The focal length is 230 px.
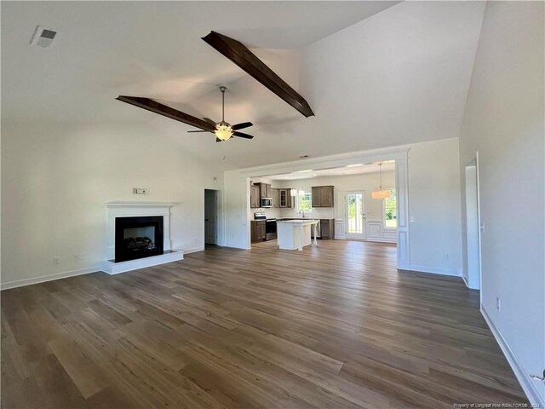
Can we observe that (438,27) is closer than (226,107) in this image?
Yes

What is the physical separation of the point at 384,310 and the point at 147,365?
2.82 meters

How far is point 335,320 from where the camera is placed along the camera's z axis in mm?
2805

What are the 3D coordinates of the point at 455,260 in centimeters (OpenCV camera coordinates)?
(364, 111, 452)

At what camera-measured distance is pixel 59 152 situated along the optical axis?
4.70m

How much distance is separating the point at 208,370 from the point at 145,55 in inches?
143

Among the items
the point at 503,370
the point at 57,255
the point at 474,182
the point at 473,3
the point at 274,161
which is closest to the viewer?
the point at 503,370

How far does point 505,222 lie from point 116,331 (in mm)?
4192

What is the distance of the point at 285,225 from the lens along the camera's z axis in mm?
7730

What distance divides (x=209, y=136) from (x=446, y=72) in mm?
5189

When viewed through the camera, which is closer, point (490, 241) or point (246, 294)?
point (490, 241)

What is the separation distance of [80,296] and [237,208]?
505 centimetres

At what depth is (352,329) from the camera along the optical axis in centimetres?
260

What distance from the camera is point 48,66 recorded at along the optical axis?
2.84m

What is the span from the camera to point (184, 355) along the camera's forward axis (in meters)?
2.18

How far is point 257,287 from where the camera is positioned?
13.3 ft

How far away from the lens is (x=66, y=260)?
15.8 ft

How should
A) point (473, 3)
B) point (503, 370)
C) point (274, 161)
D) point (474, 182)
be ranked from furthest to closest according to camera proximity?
1. point (274, 161)
2. point (474, 182)
3. point (473, 3)
4. point (503, 370)

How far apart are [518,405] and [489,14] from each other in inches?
138

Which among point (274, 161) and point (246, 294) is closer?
point (246, 294)

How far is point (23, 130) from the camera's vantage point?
14.0 feet

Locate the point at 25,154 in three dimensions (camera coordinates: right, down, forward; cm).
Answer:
(-467, -94, 428)

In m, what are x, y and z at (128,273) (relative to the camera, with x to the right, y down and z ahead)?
(-3.17, 1.52, 4.97)
